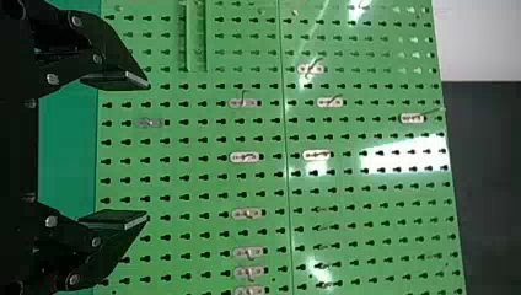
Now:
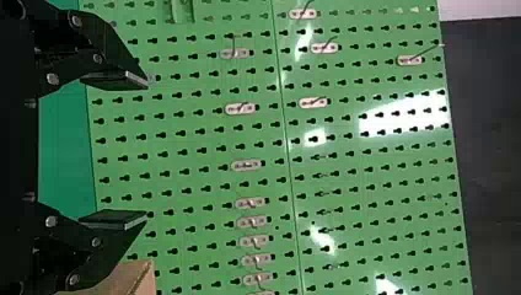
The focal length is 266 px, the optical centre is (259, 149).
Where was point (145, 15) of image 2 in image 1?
[160, 62]
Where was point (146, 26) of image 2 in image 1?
[160, 73]
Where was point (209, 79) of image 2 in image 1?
[216, 126]
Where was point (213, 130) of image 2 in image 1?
[216, 176]
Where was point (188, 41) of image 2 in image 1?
[199, 89]
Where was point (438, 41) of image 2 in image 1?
[439, 101]
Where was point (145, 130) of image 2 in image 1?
[150, 173]
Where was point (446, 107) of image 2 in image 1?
[445, 166]
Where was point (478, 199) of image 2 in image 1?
[476, 243]
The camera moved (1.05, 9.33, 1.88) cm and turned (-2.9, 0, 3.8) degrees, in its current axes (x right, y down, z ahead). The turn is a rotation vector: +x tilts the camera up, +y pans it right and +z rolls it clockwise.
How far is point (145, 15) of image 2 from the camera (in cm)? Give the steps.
Same point in image 1: (160, 62)
Lens distortion: small
Without the rotation = (160, 62) rotated by (2.9, 0, -3.8) degrees = (152, 54)
Disparity in y = 54 - 15 = 39 px
Pixels from centre = 54 - 149 = -95 px
Depth = (focal length * move down - pixels from centre * move ahead) / disparity = (266 * 9.33 - (-95) * 1.88) / 39 = (2481.78 - (-178.6)) / 39 = 2660.38 / 39 = 68.2 cm
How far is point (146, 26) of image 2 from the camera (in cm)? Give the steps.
Same point in image 1: (160, 73)
Lens distortion: small
Without the rotation = (160, 73) rotated by (2.9, 0, -3.8) degrees = (153, 65)
Disparity in y = 65 - 26 = 39 px
Pixels from centre = 65 - 149 = -84 px
Depth = (focal length * move down - pixels from centre * move ahead) / disparity = (266 * 9.33 - (-84) * 1.88) / 39 = (2481.78 - (-157.92)) / 39 = 2639.7 / 39 = 67.7 cm
